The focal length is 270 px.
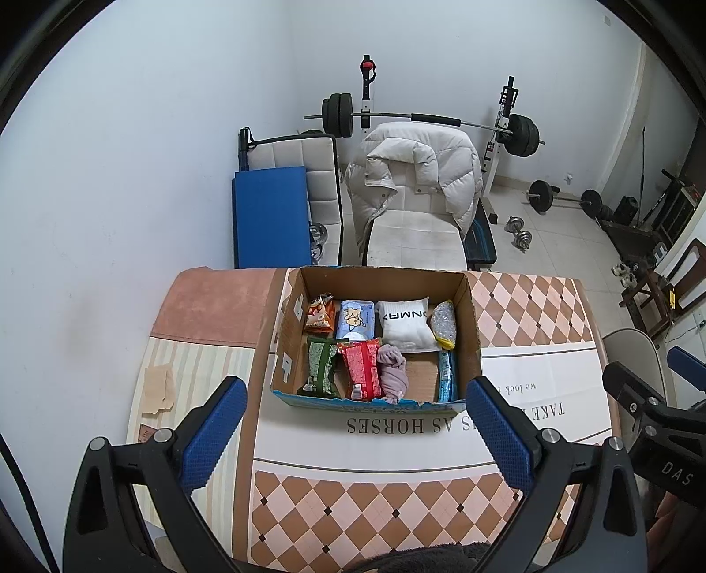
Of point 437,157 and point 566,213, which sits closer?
point 437,157

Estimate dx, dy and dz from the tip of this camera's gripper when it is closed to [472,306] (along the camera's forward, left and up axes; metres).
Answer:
(0.326, -0.211, 0.022)

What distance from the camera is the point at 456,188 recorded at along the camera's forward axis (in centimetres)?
103.8

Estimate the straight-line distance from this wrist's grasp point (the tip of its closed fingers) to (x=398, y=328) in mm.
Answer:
376

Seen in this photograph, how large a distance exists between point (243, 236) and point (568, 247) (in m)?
2.264

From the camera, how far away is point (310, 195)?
3.585 ft

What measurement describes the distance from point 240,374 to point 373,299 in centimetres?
32.6

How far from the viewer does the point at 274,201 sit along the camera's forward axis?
96.7 centimetres

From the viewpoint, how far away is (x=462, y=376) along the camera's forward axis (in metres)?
0.454

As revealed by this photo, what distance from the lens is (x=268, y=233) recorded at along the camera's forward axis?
3.230 ft

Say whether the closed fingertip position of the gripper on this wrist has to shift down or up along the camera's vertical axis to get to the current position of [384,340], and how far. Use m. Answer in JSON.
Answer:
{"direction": "down", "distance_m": 0.041}

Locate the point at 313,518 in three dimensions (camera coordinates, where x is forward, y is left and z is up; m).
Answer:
(0.357, 0.075, -0.385)

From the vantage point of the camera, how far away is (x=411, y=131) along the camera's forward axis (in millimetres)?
942

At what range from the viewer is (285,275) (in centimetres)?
65.6

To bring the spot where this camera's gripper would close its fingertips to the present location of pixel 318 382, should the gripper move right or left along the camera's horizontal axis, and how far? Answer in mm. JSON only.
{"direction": "left", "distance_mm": 64}

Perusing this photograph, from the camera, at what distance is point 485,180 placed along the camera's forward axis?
5.994 ft

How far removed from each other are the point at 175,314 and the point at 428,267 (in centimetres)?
89.1

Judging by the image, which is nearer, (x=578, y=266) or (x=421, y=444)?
(x=421, y=444)

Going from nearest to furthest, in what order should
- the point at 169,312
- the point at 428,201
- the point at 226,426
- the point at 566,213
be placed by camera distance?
the point at 226,426 < the point at 169,312 < the point at 428,201 < the point at 566,213

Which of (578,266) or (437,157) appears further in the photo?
(578,266)

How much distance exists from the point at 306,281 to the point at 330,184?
2.172ft

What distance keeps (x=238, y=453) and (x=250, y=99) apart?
1.299 meters

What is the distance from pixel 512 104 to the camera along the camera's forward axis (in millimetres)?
1249

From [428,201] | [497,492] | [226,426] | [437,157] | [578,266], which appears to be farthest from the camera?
[578,266]

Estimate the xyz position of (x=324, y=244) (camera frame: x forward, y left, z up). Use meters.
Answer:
(1.120, 0.129, 0.229)

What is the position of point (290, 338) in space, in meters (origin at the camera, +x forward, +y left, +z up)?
(0.487, 0.121, -0.072)

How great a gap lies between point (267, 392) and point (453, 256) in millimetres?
882
